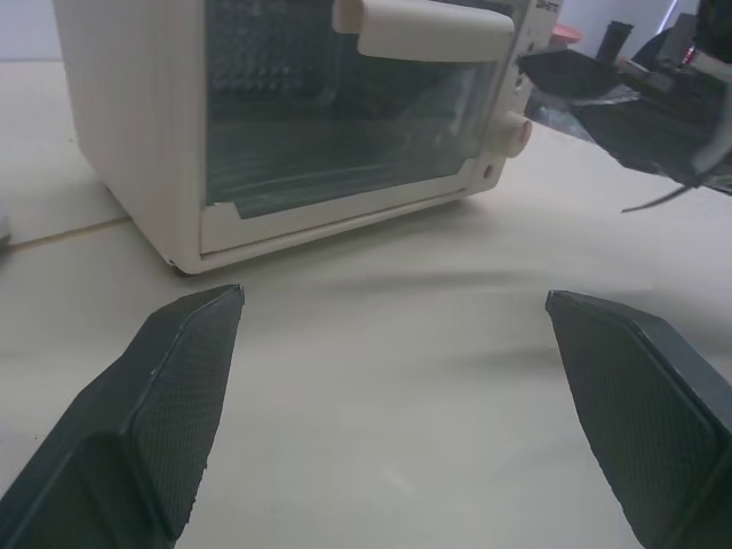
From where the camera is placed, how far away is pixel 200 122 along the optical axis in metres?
0.203

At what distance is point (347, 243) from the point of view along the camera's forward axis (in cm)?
33.2

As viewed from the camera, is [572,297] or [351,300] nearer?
[572,297]

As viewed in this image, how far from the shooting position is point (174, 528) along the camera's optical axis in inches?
2.62

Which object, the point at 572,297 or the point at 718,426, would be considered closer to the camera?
the point at 718,426

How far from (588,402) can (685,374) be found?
0.022m

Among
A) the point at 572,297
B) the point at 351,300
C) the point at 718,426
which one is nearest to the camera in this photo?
the point at 718,426

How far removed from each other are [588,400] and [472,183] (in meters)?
0.327

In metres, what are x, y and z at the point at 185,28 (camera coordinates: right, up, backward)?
(-0.071, 0.099, -0.177)

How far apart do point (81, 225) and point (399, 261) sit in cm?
21.2

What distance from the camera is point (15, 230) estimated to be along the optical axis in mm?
267

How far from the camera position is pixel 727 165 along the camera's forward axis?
0.745 feet

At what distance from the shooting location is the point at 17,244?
0.257m

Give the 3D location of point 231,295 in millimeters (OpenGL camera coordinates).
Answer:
(-28, -4, -94)

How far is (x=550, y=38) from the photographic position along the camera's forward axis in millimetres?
339

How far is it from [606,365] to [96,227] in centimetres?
30.3

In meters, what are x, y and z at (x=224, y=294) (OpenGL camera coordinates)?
(-0.028, -0.004, -0.091)

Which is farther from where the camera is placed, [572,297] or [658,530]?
[572,297]

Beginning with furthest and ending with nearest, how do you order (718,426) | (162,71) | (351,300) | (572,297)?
1. (351,300)
2. (162,71)
3. (572,297)
4. (718,426)

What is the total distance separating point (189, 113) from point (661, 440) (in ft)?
0.664

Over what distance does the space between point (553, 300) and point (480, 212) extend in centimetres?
33.5

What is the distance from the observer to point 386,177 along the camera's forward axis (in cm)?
31.9

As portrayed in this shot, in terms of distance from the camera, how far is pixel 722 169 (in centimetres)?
22.9
